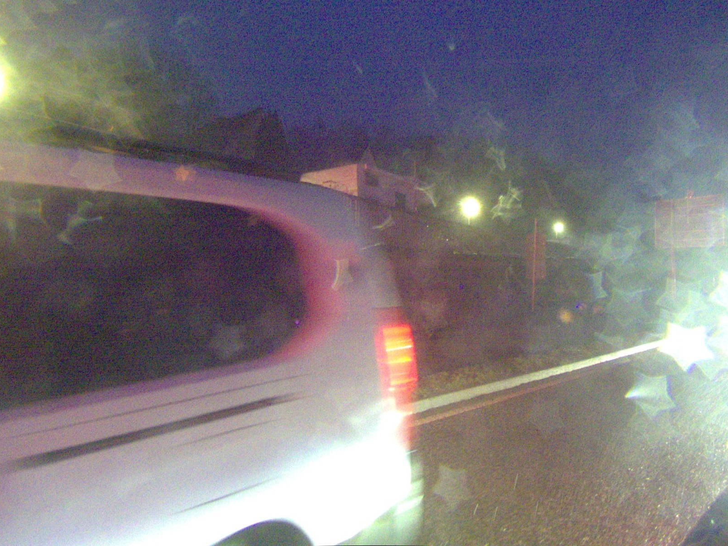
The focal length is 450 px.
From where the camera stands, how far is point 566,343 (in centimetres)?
847

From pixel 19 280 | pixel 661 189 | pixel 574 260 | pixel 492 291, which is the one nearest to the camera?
pixel 19 280

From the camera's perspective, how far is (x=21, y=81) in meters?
1.10

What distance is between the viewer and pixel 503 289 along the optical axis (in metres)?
17.4

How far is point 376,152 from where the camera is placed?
185cm

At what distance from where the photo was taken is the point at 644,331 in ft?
33.3

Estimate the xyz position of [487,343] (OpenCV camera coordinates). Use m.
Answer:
(2.33, 1.27, 8.44)

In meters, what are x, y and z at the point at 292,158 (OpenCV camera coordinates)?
(-0.26, -0.40, 1.62)

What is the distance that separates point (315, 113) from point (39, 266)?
0.88 meters

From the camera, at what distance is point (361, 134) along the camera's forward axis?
1684 mm

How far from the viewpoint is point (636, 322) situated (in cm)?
1219

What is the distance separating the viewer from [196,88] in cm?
143

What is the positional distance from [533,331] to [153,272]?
33.9ft

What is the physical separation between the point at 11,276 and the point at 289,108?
93cm

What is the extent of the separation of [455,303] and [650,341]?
5207 millimetres

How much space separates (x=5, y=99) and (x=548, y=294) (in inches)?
1027

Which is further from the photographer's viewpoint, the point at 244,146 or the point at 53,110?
the point at 244,146

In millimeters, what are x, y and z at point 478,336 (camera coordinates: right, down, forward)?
(2379, 1268, 9279)

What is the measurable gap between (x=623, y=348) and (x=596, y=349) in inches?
30.3

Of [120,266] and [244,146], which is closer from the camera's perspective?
[120,266]

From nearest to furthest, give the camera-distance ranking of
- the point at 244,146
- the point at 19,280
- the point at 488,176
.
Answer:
the point at 19,280
the point at 244,146
the point at 488,176

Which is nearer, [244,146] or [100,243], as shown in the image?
[100,243]

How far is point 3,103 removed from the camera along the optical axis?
109 centimetres
